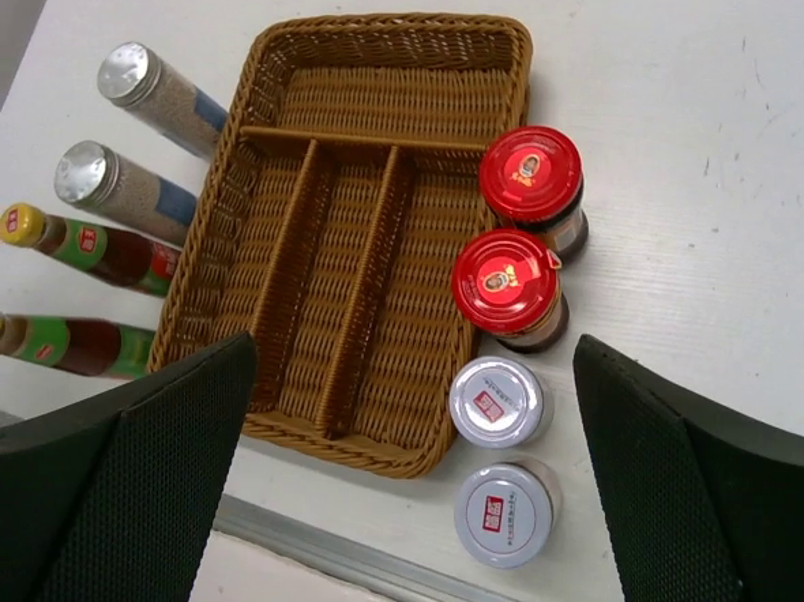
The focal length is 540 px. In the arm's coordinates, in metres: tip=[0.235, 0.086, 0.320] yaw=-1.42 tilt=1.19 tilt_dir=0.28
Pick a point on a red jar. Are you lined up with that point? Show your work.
Red jar: at (504, 278)
Where the gripper would land if it went straight down: (526, 396)
Gap right in the picture ≈ -0.005 m
Gap up in the picture ≈ 0.068 m
Picture right, in the arm's axes = (cos(yaw), sin(yaw)) = (cos(-1.42), sin(-1.42)) = (0.150, -0.989)
Picture up, in the arm's axes = (-sin(yaw), cos(yaw)) = (0.989, 0.150)
Move = gap right * picture right + gap up * picture up = -0.005 * (0.150, -0.989) + 0.068 * (0.989, 0.150) = (0.067, 0.015) m
Target = tip + move = (0.235, 0.086) + (0.067, 0.015) = (0.302, 0.101) m
Length of the move = sqrt(0.067^2 + 0.015^2) = 0.069 m
Lined up (within 0.02 m)? 0.069 >= 0.02, so no
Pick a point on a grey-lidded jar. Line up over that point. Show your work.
Grey-lidded jar: at (134, 78)
Where the gripper would land if it went straight down: (526, 396)
Gap right in the picture ≈ -0.316 m
Gap up in the picture ≈ 0.269 m
Picture right, in the arm's axes = (cos(yaw), sin(yaw)) = (cos(-1.42), sin(-1.42)) = (0.150, -0.989)
Picture up, in the arm's axes = (-sin(yaw), cos(yaw)) = (0.989, 0.150)
Move = gap right * picture right + gap up * picture up = -0.316 * (0.150, -0.989) + 0.269 * (0.989, 0.150) = (0.219, 0.353) m
Target = tip + move = (0.235, 0.086) + (0.219, 0.353) = (0.454, 0.439) m
Length of the move = sqrt(0.219^2 + 0.353^2) = 0.415 m
Already lined up (within 0.02 m)? 0.415 >= 0.02, so no
